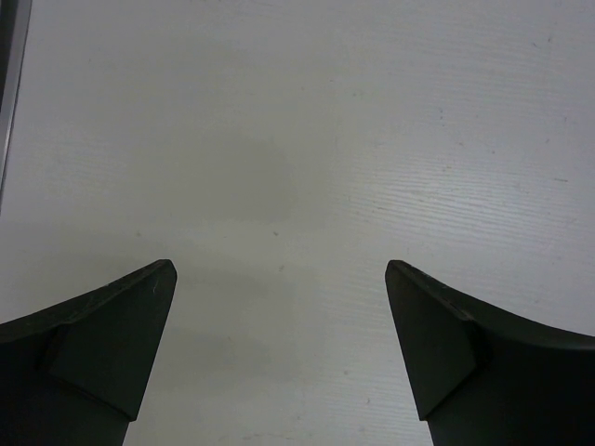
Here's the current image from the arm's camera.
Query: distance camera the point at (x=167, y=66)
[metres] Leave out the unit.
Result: 0.256
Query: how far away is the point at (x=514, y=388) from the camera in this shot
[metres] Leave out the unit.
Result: 0.063
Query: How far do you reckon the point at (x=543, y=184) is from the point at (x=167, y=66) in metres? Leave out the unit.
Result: 0.280
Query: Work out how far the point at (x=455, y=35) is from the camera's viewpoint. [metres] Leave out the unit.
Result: 0.256
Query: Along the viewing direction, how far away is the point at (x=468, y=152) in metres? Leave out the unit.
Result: 0.255
